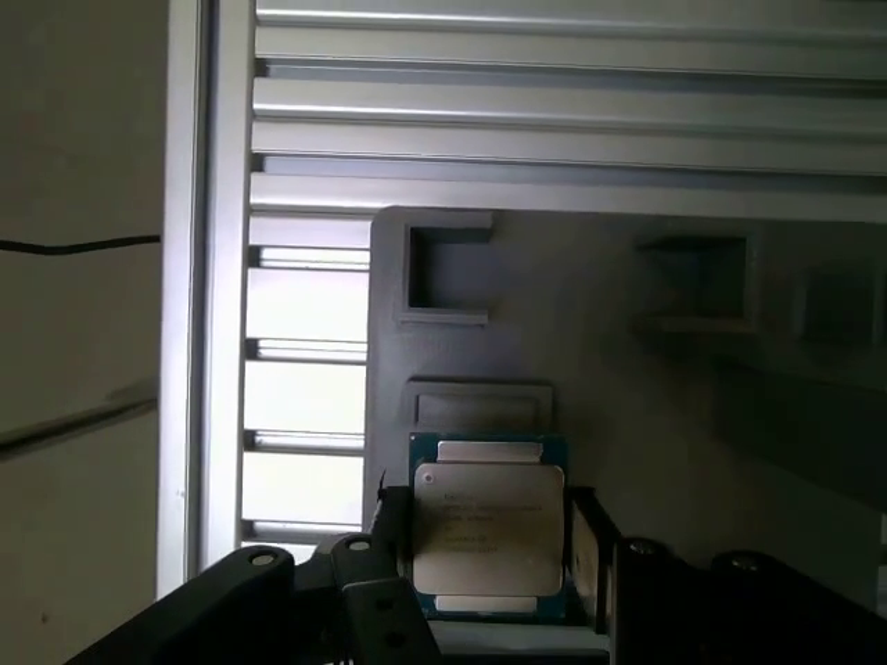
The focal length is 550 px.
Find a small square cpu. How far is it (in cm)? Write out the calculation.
Location: (488, 495)
Edges: (486, 615), (488, 436)
Size in the image = √((488 − 486)² + (615 − 436)²) = 179 px
Actual size ≈ 5.0 cm
Depth = focal length × actual size / size in the image = 550 × 5.0 / 179 = 15.4 cm
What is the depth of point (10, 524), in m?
1.090
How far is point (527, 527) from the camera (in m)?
0.153
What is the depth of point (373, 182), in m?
0.230
